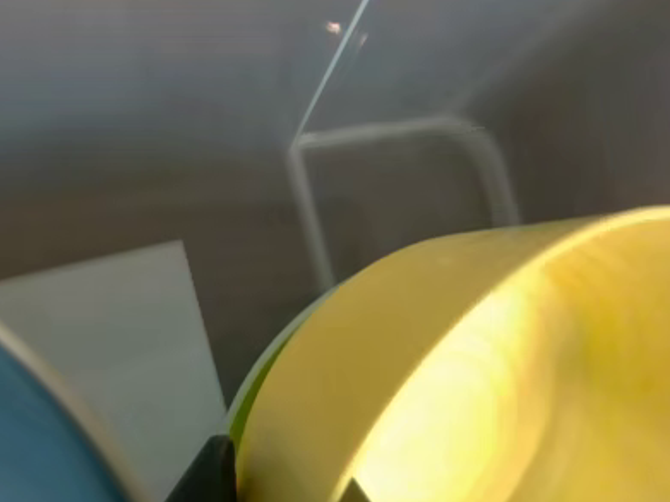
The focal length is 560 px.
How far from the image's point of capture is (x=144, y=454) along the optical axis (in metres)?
0.148

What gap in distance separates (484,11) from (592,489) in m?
0.173

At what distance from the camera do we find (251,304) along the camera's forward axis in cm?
16.7

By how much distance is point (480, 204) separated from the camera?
0.204 meters

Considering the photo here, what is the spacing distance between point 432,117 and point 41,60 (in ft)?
0.426

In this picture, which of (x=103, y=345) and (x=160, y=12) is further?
(x=160, y=12)

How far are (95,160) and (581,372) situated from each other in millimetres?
143

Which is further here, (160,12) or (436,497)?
(160,12)

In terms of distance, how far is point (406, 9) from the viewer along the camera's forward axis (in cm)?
21.1

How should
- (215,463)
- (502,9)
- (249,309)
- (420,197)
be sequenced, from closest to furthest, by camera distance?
(215,463)
(249,309)
(420,197)
(502,9)

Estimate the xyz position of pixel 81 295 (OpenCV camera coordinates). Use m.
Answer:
(-0.071, 0.012, 0.149)

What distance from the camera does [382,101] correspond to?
0.197 metres

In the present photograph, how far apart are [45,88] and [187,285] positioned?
2.84 inches

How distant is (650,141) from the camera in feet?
0.793

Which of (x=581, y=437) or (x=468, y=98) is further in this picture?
(x=468, y=98)

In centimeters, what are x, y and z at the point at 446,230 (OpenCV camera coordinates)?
(3.7, -0.7, 19.7)

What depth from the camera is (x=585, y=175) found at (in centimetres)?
22.6

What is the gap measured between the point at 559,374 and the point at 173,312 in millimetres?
103

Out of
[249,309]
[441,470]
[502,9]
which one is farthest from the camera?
[502,9]

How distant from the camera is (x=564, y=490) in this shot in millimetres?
141

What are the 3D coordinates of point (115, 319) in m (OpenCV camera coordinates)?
(-0.062, 0.019, 0.151)

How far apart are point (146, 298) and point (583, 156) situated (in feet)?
0.569

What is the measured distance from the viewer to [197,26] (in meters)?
0.179
